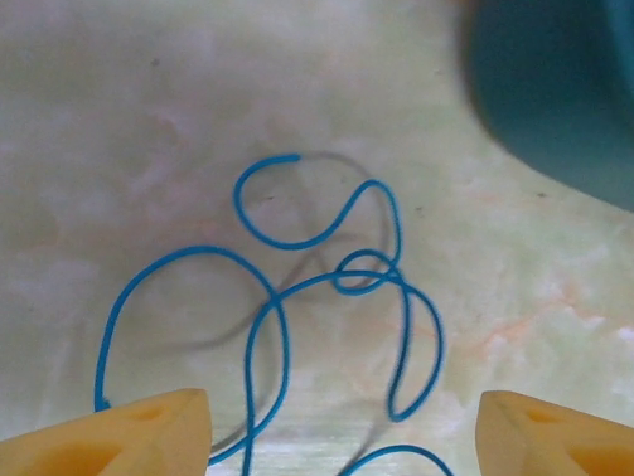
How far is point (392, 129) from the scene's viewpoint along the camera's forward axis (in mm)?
157

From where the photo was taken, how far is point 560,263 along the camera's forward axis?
0.181 metres

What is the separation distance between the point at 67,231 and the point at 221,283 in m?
0.040

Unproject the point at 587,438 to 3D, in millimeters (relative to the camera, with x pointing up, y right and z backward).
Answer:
(-29, 39, -70)

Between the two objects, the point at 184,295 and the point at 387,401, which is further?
the point at 387,401

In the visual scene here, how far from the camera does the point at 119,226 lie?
0.129 m

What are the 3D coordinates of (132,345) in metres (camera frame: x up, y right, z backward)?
(-0.028, -0.047, -0.129)

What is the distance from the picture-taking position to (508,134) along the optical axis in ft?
0.517

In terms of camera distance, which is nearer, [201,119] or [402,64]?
[201,119]

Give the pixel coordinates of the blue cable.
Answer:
[357, 268]

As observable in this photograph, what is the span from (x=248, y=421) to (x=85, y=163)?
8.1cm

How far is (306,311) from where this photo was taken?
5.74 inches

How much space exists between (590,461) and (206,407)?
0.212 feet

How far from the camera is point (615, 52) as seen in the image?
0.340 feet

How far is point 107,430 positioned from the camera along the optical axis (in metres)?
0.075

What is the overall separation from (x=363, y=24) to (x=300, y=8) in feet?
0.069

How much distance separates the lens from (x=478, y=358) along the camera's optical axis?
16.7cm

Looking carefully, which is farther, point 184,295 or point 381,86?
point 381,86
